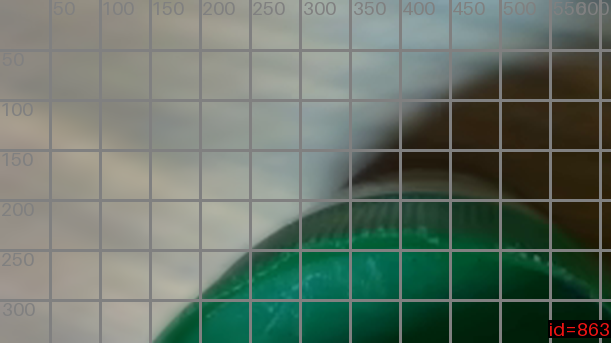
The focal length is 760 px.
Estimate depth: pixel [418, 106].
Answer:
15.1 centimetres
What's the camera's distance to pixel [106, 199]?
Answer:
18.6 centimetres
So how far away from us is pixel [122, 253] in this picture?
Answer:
19.0 centimetres
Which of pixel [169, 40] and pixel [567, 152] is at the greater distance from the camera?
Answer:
pixel [169, 40]
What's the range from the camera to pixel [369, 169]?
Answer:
15.9 centimetres
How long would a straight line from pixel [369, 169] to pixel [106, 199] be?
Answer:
6.5 centimetres
